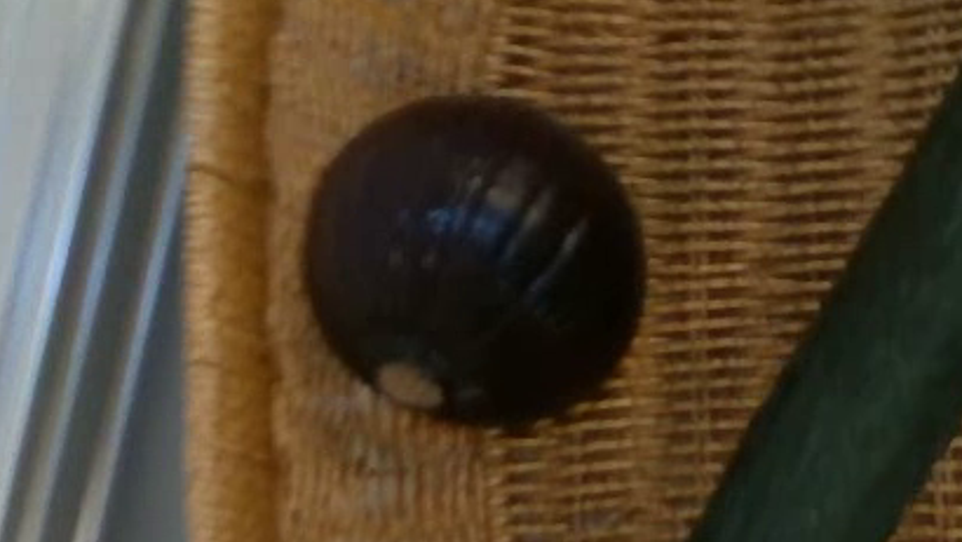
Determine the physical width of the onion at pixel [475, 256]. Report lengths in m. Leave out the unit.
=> 0.08
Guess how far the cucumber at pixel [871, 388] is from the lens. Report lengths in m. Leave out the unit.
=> 0.29
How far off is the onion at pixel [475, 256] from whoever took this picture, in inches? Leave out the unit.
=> 12
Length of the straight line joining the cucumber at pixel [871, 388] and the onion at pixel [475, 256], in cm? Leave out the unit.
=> 9
